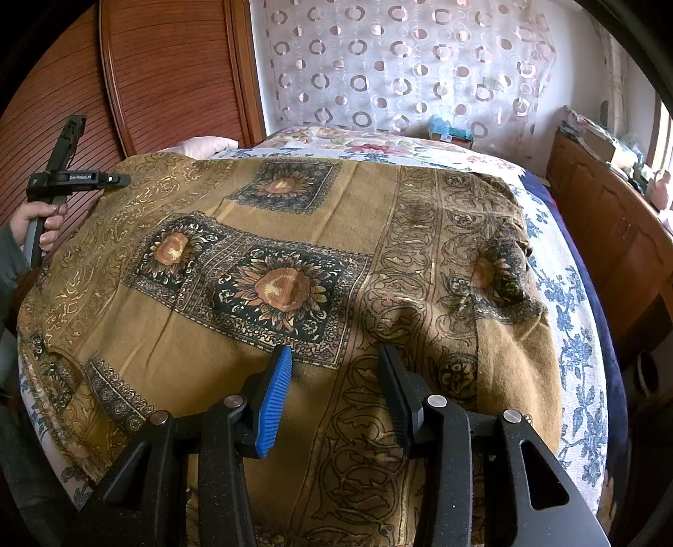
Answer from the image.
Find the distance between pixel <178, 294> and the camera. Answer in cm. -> Seen from the camera, pixel <178, 294> lies at a depth of 15.4 centimetres.
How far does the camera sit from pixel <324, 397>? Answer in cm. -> The camera sees pixel <324, 397> at a depth of 11.5 centimetres.
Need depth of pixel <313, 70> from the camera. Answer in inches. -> Relative to the camera, pixel <313, 70> sits at a depth of 57.7 inches.
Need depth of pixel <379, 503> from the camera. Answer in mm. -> In this image, the depth of pixel <379, 503> is roughly 79 millimetres.
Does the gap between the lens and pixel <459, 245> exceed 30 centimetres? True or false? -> False.
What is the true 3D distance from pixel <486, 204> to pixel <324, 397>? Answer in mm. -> The distance separating pixel <486, 204> and pixel <324, 397> is roughly 224 millimetres.
